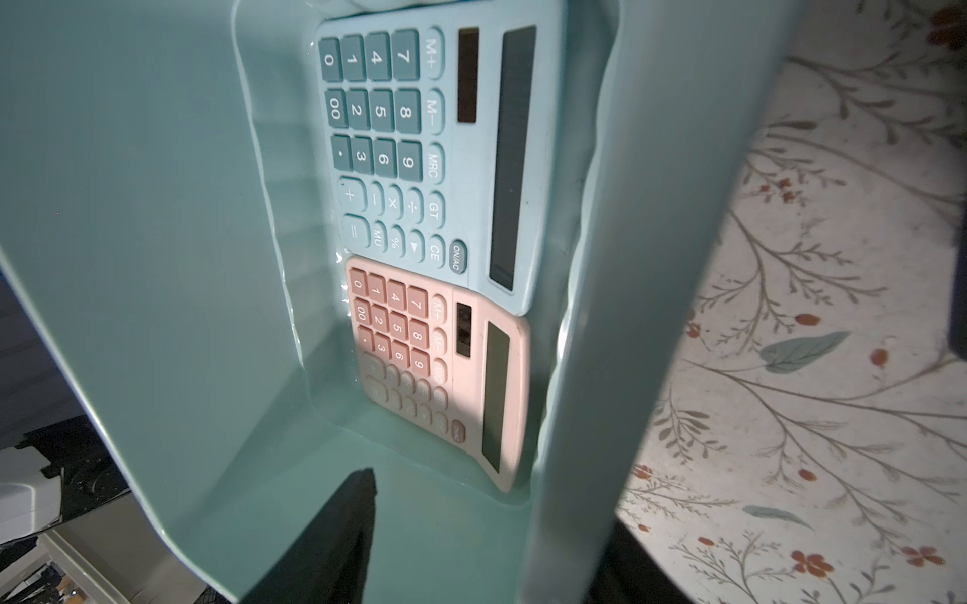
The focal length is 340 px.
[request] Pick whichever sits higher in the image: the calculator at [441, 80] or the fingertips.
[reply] the calculator at [441, 80]
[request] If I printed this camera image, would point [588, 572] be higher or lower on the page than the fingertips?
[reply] lower
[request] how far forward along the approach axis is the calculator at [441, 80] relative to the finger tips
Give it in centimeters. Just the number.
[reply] 12.4
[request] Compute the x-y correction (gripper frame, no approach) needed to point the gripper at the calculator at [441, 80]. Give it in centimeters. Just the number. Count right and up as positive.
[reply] [-1.5, 10.1]
